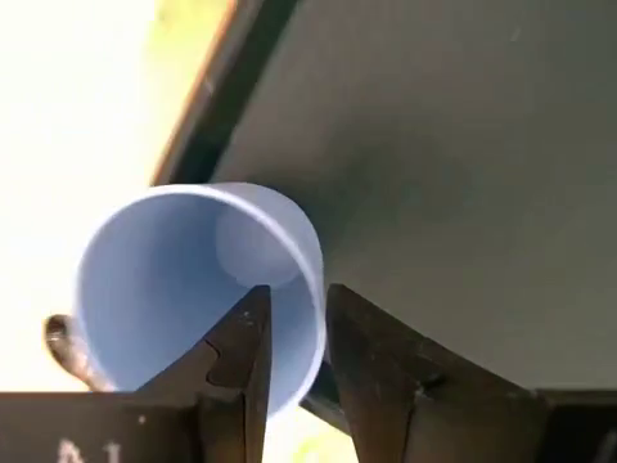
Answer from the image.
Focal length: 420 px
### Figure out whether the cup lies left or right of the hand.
left

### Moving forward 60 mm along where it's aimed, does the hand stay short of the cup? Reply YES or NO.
YES

